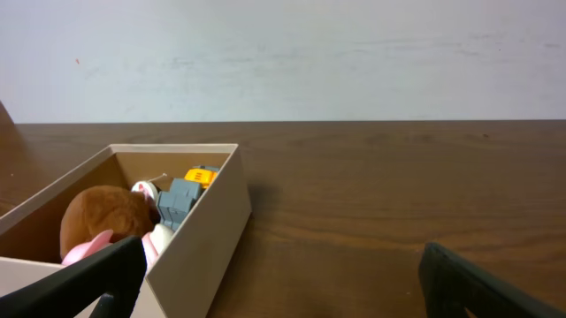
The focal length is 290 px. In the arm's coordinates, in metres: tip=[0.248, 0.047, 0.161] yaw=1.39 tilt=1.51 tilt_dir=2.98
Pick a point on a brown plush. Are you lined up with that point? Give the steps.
Brown plush: pixel (107, 208)
Spot straight below the gripper: below the picture
Offset right in the picture ≈ -0.191 m
Offset up in the picture ≈ 0.159 m
Picture right, in the arm's axes = (cos(yaw), sin(yaw)) = (cos(1.39), sin(1.39)) = (0.180, 0.984)
Picture up, in the arm's axes = (-sin(yaw), cos(yaw)) = (-0.984, 0.180)
Move = offset right · picture right + offset up · picture up = -0.191 · (0.180, 0.984) + 0.159 · (-0.984, 0.180) = (-0.191, -0.159) m
New position = tip + move = (0.248, 0.047) + (-0.191, -0.159) = (0.057, -0.112) m
Length of the move = √((-0.191)² + (-0.159)²) = 0.249 m
Lined up (within 0.02 m)? 0.249 ≥ 0.02, so no
